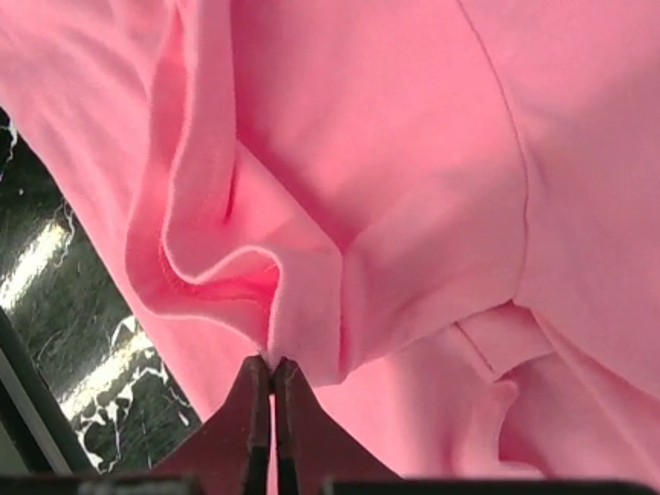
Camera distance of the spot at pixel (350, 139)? ~0.185 m
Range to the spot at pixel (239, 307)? ~0.168 m
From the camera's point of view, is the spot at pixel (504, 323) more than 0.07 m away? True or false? True
